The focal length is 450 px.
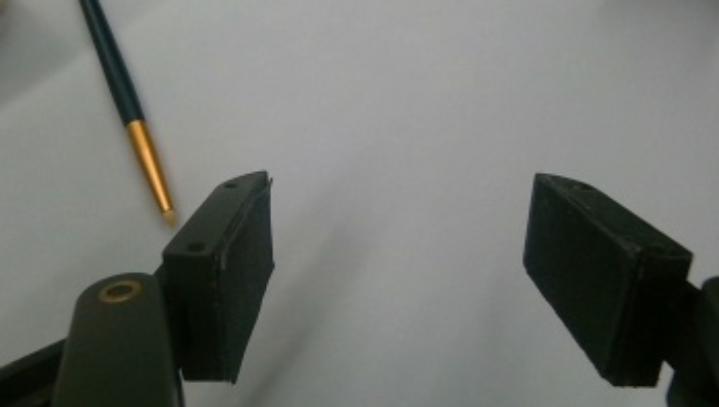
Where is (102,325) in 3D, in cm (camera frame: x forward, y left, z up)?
(6.2, 3.6, -1.7)

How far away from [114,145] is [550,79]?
196 millimetres

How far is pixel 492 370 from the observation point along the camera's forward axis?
155mm

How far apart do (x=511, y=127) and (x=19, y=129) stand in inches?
7.56

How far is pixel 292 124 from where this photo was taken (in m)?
0.176

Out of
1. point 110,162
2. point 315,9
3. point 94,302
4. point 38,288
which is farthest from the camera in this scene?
point 315,9

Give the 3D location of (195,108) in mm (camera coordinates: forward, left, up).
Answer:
(169, 62, 36)

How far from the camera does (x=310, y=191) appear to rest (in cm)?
16.7

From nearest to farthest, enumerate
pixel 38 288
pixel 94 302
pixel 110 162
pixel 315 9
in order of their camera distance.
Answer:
pixel 94 302
pixel 38 288
pixel 110 162
pixel 315 9

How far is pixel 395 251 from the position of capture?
165 mm

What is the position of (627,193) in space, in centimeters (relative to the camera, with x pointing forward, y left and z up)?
(20.2, -12.1, 0.5)

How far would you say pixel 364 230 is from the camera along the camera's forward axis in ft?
0.542

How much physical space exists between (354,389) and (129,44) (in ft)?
0.506

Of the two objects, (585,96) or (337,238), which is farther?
(585,96)

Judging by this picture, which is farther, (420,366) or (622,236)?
(420,366)

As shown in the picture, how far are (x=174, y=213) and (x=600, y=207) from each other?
0.125 metres

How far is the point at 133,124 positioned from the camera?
6.08 inches

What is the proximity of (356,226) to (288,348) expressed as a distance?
0.160 feet

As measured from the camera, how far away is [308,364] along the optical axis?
14.2cm

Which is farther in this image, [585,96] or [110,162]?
[585,96]

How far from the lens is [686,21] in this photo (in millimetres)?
265

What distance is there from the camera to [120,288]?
0.071 metres

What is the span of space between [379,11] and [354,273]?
5.08 inches
